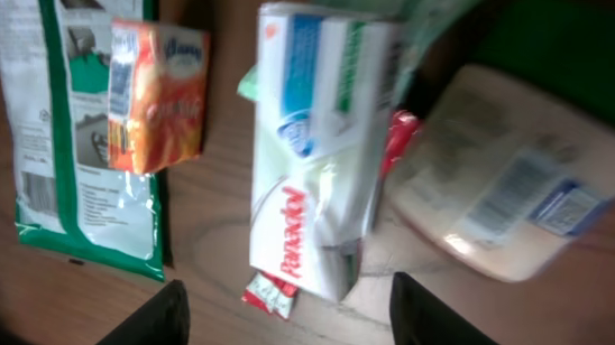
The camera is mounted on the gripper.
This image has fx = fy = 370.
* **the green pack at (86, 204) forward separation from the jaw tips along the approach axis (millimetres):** 147
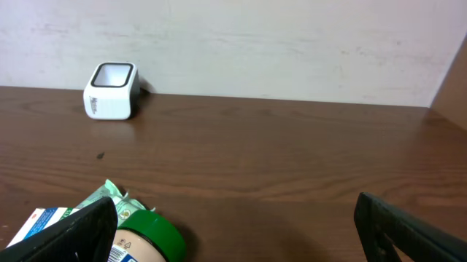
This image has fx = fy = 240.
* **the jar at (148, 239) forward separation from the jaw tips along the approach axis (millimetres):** 68
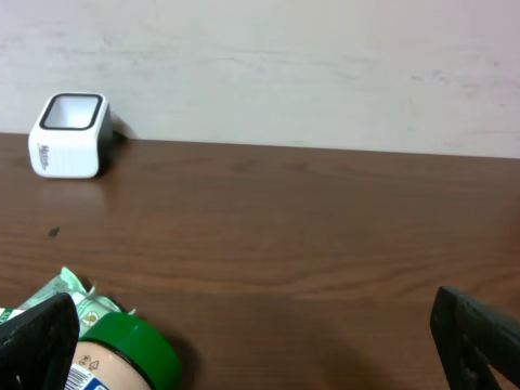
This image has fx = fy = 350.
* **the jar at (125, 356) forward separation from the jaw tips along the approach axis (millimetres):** 68
